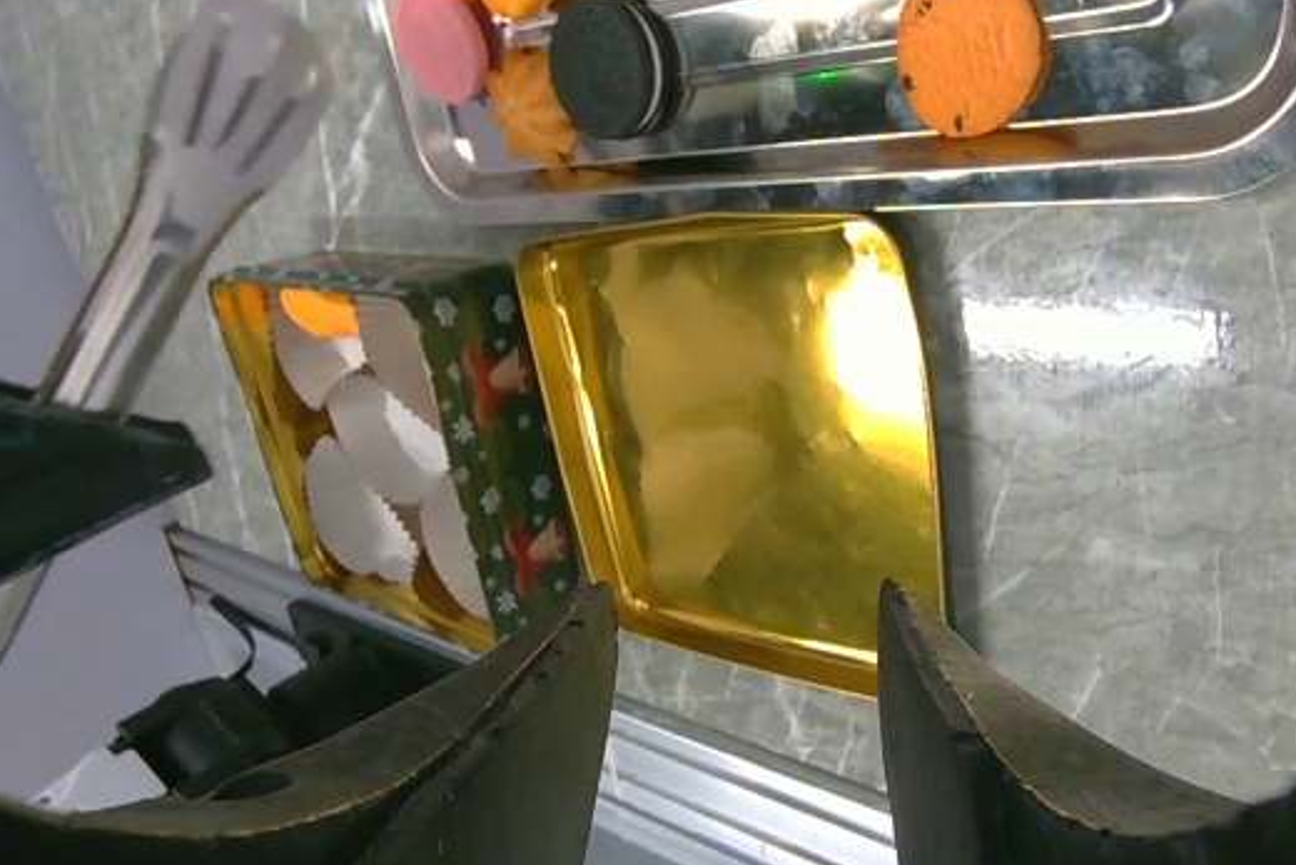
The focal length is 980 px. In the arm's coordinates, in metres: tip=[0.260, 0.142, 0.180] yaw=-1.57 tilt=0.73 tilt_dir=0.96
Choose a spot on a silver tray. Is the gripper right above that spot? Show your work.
Silver tray: pixel (1215, 18)
Spot straight below the gripper: (1128, 324)
Error right in the image ≈ 0.008 m
Error up in the image ≈ 0.077 m
Image right, in the arm's axes = (cos(yaw), sin(yaw)) = (cos(-1.57), sin(-1.57)) = (0.001, -1.000)
Image up, in the arm's axes = (-sin(yaw), cos(yaw)) = (1.000, 0.001)
Move = error right × image right + error up × image up = 0.008 × (0.001, -1.000) + 0.077 × (1.000, 0.001) = (0.077, -0.008) m
Goal = tip + move = (0.260, 0.142) + (0.077, -0.008) = (0.337, 0.134) m
Length of the move = √(0.077² + (-0.008)²) = 0.077 m
Lined up (within 0.02 m)? 0.077 ≥ 0.02, so no
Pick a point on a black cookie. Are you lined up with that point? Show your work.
Black cookie: pixel (616, 68)
Spot straight below the gripper: (1128, 324)
Error right in the image ≈ -0.172 m
Error up in the image ≈ 0.058 m
Image right, in the arm's axes = (cos(yaw), sin(yaw)) = (cos(-1.57), sin(-1.57)) = (0.001, -1.000)
Image up, in the arm's axes = (-sin(yaw), cos(yaw)) = (1.000, 0.001)
Move = error right × image right + error up × image up = -0.172 × (0.001, -1.000) + 0.058 × (1.000, 0.001) = (0.058, 0.172) m
Goal = tip + move = (0.260, 0.142) + (0.058, 0.172) = (0.318, 0.314) m
Length of the move = √(0.058² + 0.172²) = 0.182 m
Lined up (within 0.02 m)? 0.182 ≥ 0.02, so no
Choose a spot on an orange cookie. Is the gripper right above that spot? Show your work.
Orange cookie: pixel (970, 36)
Spot straight below the gripper: (1128, 324)
Error right in the image ≈ -0.050 m
Error up in the image ≈ 0.071 m
Image right, in the arm's axes = (cos(yaw), sin(yaw)) = (cos(-1.57), sin(-1.57)) = (0.001, -1.000)
Image up, in the arm's axes = (-sin(yaw), cos(yaw)) = (1.000, 0.001)
Move = error right × image right + error up × image up = -0.050 × (0.001, -1.000) + 0.071 × (1.000, 0.001) = (0.071, 0.050) m
Goal = tip + move = (0.260, 0.142) + (0.071, 0.050) = (0.331, 0.192) m
Length of the move = √(0.071² + 0.050²) = 0.087 m
Lined up (within 0.02 m)? 0.087 ≥ 0.02, so no
